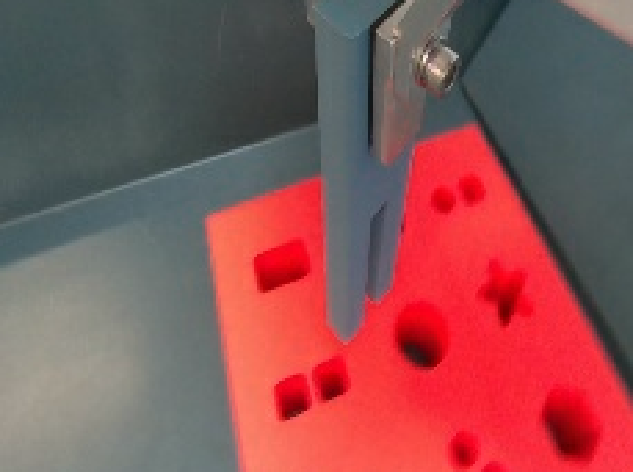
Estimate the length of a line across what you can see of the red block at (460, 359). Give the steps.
Real size ≈ 22.9 cm
Edge pixels: (237, 434), (583, 319)
Apparent size = √((583 - 237)² + (434 - 319)²) = 365 px
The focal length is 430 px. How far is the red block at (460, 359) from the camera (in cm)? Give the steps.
Distance from the camera = focal length · real size / apparent size = 430 · 22.9 / 365 = 27.0 cm
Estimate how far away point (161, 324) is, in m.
0.33
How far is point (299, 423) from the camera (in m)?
0.25
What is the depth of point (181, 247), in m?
0.36
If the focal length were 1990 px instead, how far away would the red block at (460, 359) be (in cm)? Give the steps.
Distance from the camera = focal length · real size / apparent size = 1990 · 22.9 / 365 = 124.9 cm
